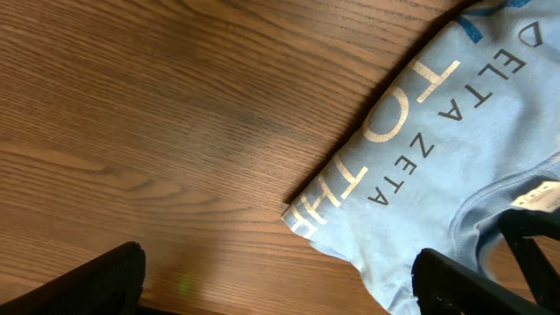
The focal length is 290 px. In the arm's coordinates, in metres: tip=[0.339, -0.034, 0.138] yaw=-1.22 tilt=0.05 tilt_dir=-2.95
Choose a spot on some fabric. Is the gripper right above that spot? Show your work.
Fabric: at (451, 150)
Spot straight below the gripper: (282, 110)
Offset right in the image ≈ 0.113 m
Offset up in the image ≈ -0.008 m
Image right, in the arm's axes = (cos(yaw), sin(yaw)) = (cos(-1.22), sin(-1.22)) = (0.344, -0.939)
Image up, in the arm's axes = (-sin(yaw), cos(yaw)) = (0.939, 0.344)
Move = offset right × image right + offset up × image up = 0.113 × (0.344, -0.939) + (-0.008) × (0.939, 0.344) = (0.031, -0.109) m
Goal = tip + move = (0.339, -0.034) + (0.031, -0.109) = (0.370, -0.143) m
Length of the move = √(0.031² + (-0.109)²) = 0.113 m
Lined up (within 0.02 m)? 0.113 ≥ 0.02, so no
